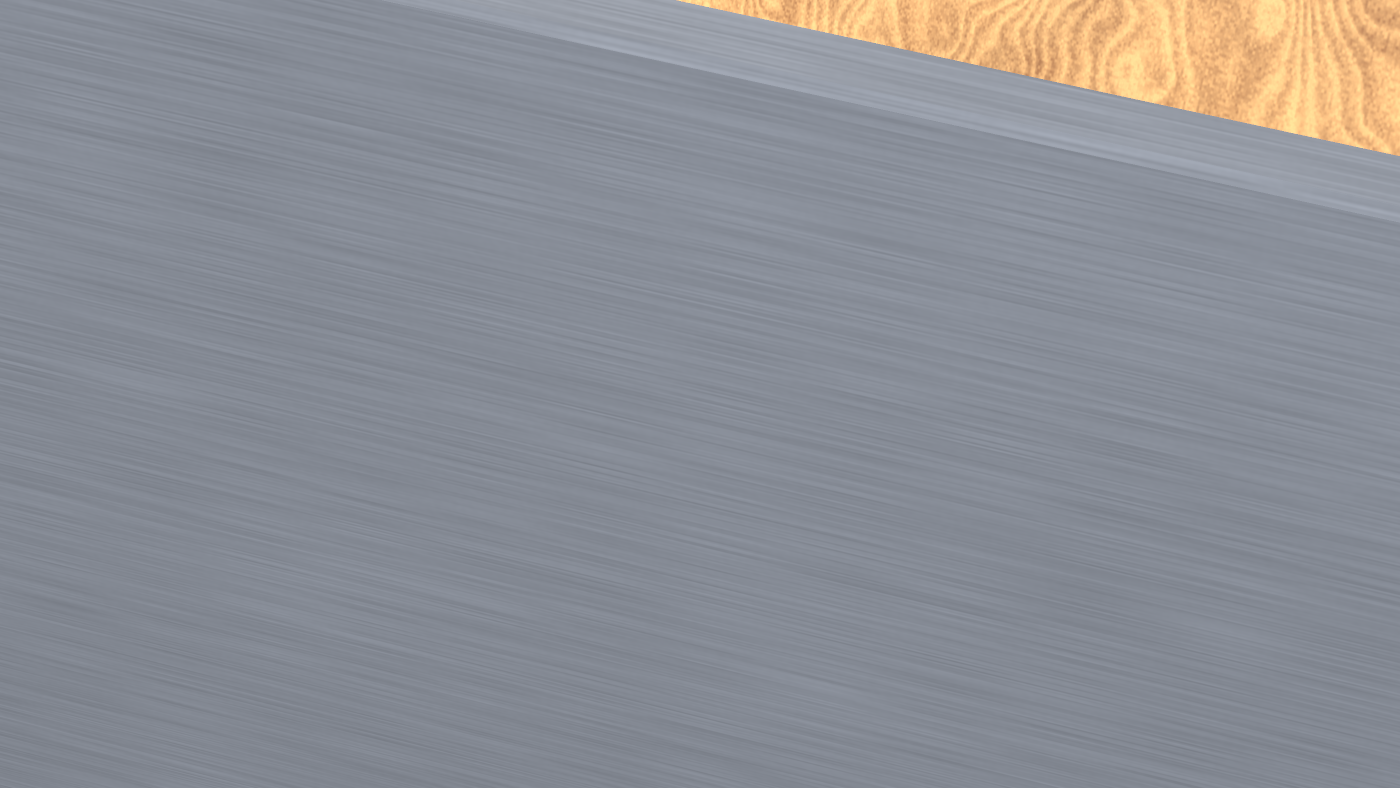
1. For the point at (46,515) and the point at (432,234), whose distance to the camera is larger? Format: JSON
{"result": "point at (46,515)"}
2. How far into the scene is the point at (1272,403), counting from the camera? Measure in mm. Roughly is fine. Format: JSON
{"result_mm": 274}
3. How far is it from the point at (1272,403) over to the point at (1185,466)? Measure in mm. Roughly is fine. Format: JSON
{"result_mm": 13}
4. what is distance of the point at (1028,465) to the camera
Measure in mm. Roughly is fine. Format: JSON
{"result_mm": 290}
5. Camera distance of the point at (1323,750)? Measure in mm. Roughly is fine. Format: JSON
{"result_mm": 313}
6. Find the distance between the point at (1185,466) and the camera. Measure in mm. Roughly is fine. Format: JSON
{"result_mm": 284}
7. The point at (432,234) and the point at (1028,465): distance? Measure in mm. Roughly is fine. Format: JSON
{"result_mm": 63}
